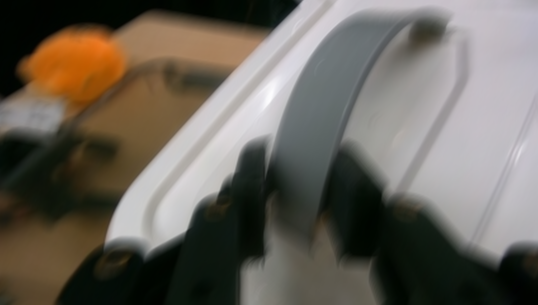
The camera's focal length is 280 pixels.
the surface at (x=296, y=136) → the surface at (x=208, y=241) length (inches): 2
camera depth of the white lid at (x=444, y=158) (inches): 5
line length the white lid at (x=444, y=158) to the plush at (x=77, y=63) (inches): 20
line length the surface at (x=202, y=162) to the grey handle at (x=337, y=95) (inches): 4
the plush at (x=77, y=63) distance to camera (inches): 17
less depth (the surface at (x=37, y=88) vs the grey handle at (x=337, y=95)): grey handle at (x=337, y=95)
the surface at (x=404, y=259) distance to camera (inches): 2
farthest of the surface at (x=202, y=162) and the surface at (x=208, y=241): surface at (x=202, y=162)
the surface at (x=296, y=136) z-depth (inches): 4
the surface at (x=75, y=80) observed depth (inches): 17
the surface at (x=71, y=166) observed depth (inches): 13
